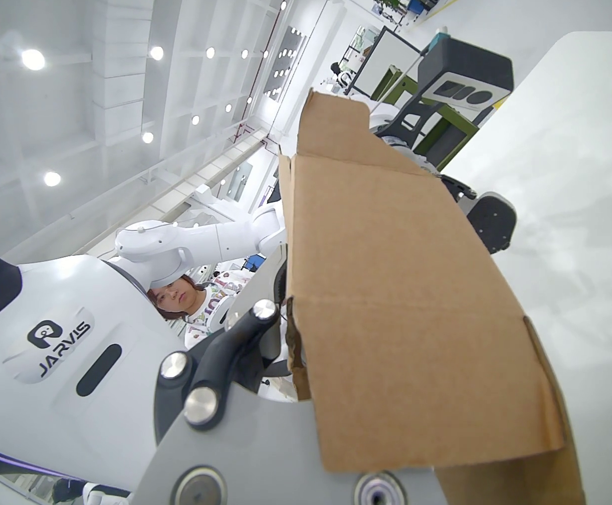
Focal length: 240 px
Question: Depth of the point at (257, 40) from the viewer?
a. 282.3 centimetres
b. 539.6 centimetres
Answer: b

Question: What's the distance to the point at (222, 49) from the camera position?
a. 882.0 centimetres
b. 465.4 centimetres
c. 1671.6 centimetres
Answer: b

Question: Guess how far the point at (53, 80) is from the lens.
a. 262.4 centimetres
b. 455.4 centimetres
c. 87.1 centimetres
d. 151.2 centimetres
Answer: a

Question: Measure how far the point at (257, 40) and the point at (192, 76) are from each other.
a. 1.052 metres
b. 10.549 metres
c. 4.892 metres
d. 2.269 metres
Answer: d

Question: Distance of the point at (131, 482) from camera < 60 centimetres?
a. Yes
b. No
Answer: a

